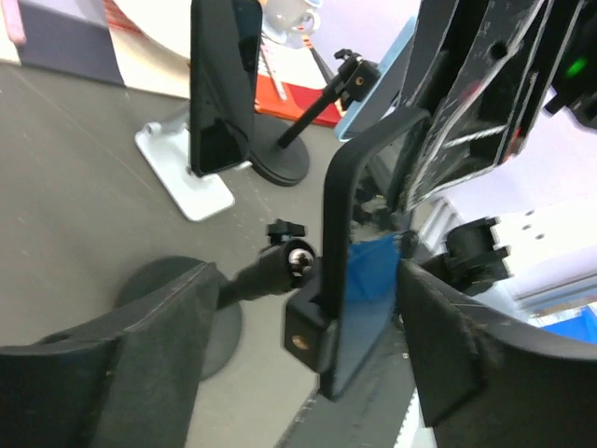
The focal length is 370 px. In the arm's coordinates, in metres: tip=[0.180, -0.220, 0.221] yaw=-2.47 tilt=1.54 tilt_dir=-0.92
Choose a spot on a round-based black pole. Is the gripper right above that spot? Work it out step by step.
Round-based black pole: at (159, 273)
Spot straight below the gripper: (305, 271)
Error right in the picture: about -0.018 m
Error up in the picture: about 0.085 m
Picture right, in the arm's axes = (cos(yaw), sin(yaw)) = (cos(-2.47), sin(-2.47)) = (-0.783, -0.622)
Picture up, in the arm's axes = (-sin(yaw), cos(yaw)) = (0.622, -0.783)
Move = error right * picture right + error up * picture up = -0.018 * (-0.783, -0.622) + 0.085 * (0.622, -0.783) = (0.067, -0.055) m
New position = tip + move = (0.180, -0.220) + (0.067, -0.055) = (0.247, -0.275) m
Distance to move = sqrt(0.067^2 + (-0.055)^2) = 0.087 m
Lined up (within 0.02 m)? 0.087 >= 0.02, so no
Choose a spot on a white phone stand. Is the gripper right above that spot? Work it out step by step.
White phone stand: at (203, 196)
Spot straight below the gripper: (305, 271)
Error right in the picture: about 0.005 m (measured parallel to the ground, though from here the point appears left of the landing spot)
Error up in the picture: about 0.188 m
Picture right, in the arm's axes = (cos(yaw), sin(yaw)) = (cos(-2.47), sin(-2.47)) = (-0.783, -0.622)
Picture up, in the arm's axes = (-sin(yaw), cos(yaw)) = (0.622, -0.783)
Move = error right * picture right + error up * picture up = 0.005 * (-0.783, -0.622) + 0.188 * (0.622, -0.783) = (0.113, -0.150) m
New position = tip + move = (0.180, -0.220) + (0.113, -0.150) = (0.293, -0.370) m
Distance to move = sqrt(0.113^2 + (-0.150)^2) = 0.188 m
Lined up (within 0.02 m)? 0.188 >= 0.02, so no
